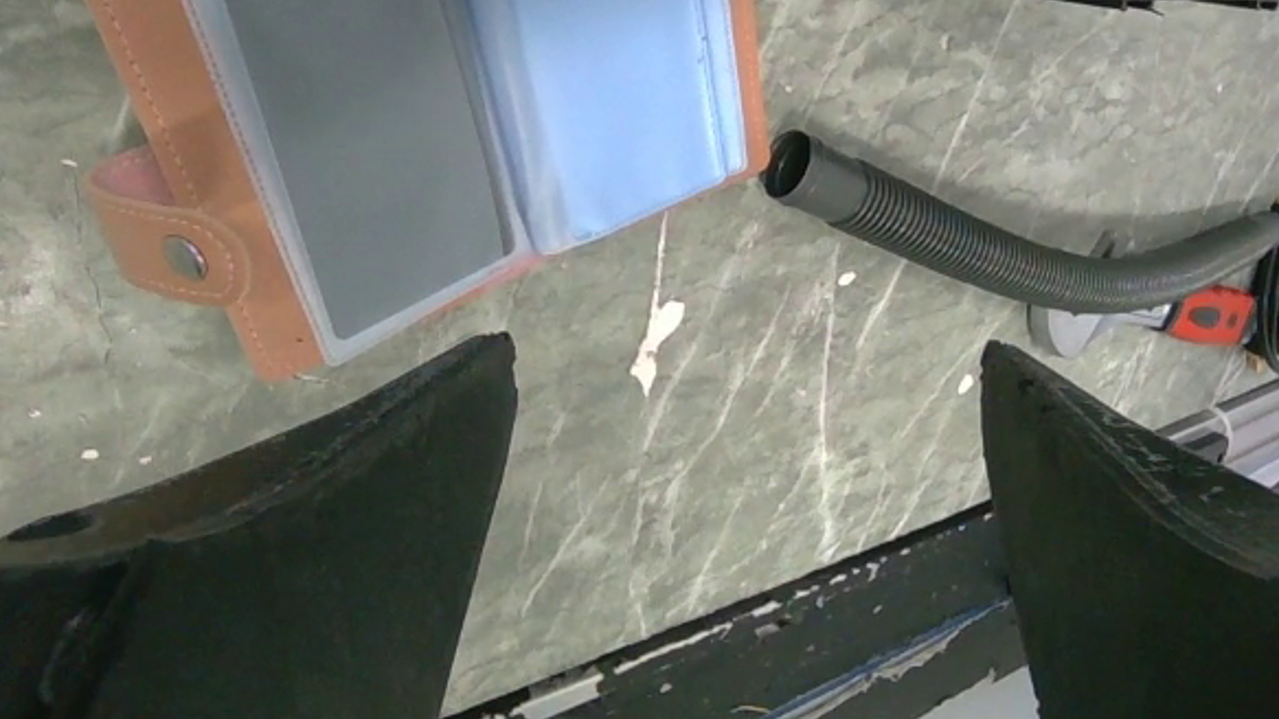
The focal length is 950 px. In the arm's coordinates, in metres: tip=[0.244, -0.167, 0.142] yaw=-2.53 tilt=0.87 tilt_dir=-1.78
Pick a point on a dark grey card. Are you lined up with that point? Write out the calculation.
Dark grey card: pixel (349, 31)
Where the gripper would land if it went straight down: (446, 191)
Error right in the picture ~ -0.017 m
Error up in the picture ~ 0.041 m
Picture right, in the arm's axes = (cos(yaw), sin(yaw)) = (cos(-2.53), sin(-2.53)) = (-0.819, -0.574)
Picture up, in the arm's axes = (-sin(yaw), cos(yaw)) = (0.574, -0.819)
Move = error right * picture right + error up * picture up = -0.017 * (-0.819, -0.574) + 0.041 * (0.574, -0.819) = (0.037, -0.024) m
Goal = tip + move = (0.244, -0.167) + (0.037, -0.024) = (0.281, -0.191) m
Length of the move = sqrt(0.037**2 + (-0.024)**2) = 0.044 m
Lined up (within 0.02 m)? 0.044 >= 0.02, so no
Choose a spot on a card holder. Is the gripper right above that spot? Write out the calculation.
Card holder: pixel (439, 71)
Where the gripper would land if it went straight down: (446, 191)
Error right in the picture ~ 0.002 m
Error up in the picture ~ 0.030 m
Picture right, in the arm's axes = (cos(yaw), sin(yaw)) = (cos(-2.53), sin(-2.53)) = (-0.819, -0.574)
Picture up, in the arm's axes = (-sin(yaw), cos(yaw)) = (0.574, -0.819)
Move = error right * picture right + error up * picture up = 0.002 * (-0.819, -0.574) + 0.030 * (0.574, -0.819) = (0.016, -0.026) m
Goal = tip + move = (0.244, -0.167) + (0.016, -0.026) = (0.260, -0.193) m
Length of the move = sqrt(0.016**2 + (-0.026)**2) = 0.031 m
Lined up (within 0.02 m)? 0.031 >= 0.02, so no
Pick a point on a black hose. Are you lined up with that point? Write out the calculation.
Black hose: pixel (821, 180)
Where the gripper would land if it went straight down: (446, 191)
Error right in the picture ~ 0.116 m
Error up in the picture ~ -0.014 m
Picture right, in the arm's axes = (cos(yaw), sin(yaw)) = (cos(-2.53), sin(-2.53)) = (-0.819, -0.574)
Picture up, in the arm's axes = (-sin(yaw), cos(yaw)) = (0.574, -0.819)
Move = error right * picture right + error up * picture up = 0.116 * (-0.819, -0.574) + (-0.014) * (0.574, -0.819) = (-0.103, -0.055) m
Goal = tip + move = (0.244, -0.167) + (-0.103, -0.055) = (0.141, -0.222) m
Length of the move = sqrt((-0.103)**2 + (-0.055)**2) = 0.117 m
Lined up (within 0.02 m)? 0.117 >= 0.02, so no
